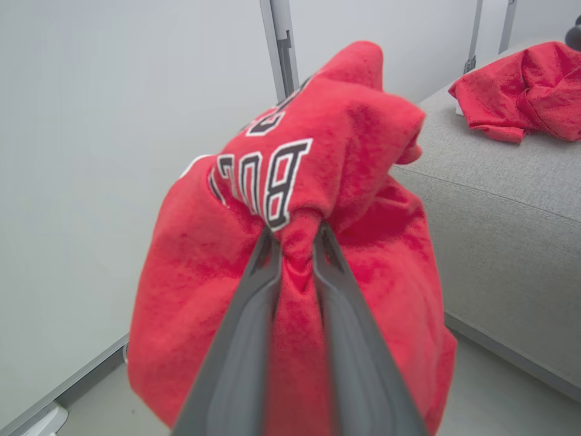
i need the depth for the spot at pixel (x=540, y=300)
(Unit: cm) 33.2 centimetres
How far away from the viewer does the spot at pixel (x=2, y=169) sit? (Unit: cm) 38.9 centimetres
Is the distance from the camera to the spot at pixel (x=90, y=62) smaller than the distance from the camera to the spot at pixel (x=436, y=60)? yes
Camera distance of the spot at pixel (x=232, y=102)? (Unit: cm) 58.4 centimetres
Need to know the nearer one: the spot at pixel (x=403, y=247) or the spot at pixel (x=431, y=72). the spot at pixel (x=403, y=247)
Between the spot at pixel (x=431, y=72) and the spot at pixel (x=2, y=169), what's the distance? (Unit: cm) 127.0 centimetres
